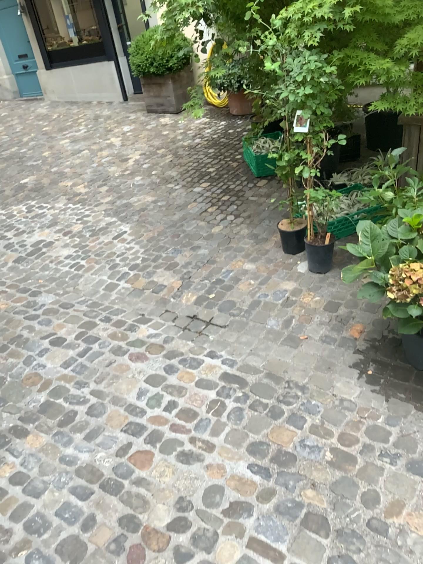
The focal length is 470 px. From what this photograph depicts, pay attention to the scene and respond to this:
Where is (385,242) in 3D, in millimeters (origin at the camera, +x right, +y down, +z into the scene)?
(713, -137, 1922)

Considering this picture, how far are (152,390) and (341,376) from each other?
2.92 ft

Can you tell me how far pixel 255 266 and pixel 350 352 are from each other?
991mm

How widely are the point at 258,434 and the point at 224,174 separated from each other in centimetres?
322

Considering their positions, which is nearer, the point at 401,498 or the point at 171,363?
the point at 401,498

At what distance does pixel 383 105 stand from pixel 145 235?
6.45ft

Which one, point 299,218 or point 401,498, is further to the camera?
point 299,218

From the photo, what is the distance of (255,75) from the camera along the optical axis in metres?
3.46

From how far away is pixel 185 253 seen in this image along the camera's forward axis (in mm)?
3410

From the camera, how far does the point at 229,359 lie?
2.39 meters

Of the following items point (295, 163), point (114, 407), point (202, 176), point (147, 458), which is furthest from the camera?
point (202, 176)

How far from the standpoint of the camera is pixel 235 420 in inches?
79.3

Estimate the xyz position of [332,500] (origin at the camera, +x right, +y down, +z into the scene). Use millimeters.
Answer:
(427, 784, 1649)

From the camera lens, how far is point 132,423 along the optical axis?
2074 millimetres

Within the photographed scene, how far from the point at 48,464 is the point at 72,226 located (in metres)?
2.52

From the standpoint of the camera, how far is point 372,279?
198 centimetres

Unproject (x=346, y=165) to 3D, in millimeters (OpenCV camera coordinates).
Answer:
(1243, -1016, 4332)

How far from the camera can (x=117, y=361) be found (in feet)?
8.06

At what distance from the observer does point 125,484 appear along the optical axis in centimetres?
181

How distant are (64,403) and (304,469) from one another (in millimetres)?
1153

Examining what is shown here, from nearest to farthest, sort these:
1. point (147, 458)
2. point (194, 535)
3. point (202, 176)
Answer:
point (194, 535), point (147, 458), point (202, 176)

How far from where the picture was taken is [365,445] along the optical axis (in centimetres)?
182

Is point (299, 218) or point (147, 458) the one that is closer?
point (147, 458)
